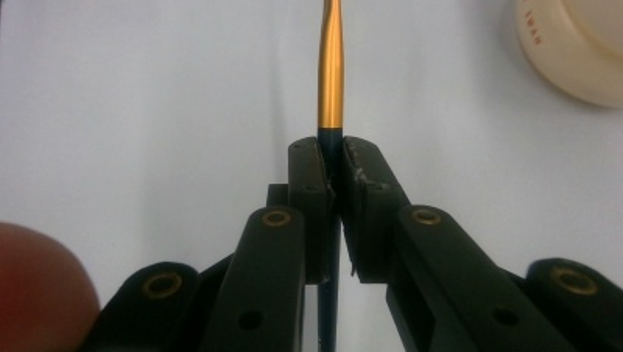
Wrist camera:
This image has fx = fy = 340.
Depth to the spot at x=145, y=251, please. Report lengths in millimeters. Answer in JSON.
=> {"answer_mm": 168}
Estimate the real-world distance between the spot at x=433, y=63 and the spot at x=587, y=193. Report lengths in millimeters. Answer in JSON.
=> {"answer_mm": 101}
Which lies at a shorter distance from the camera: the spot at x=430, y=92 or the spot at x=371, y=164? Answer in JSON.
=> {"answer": "spot at x=371, y=164"}
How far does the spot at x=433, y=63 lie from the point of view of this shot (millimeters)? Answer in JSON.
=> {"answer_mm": 187}
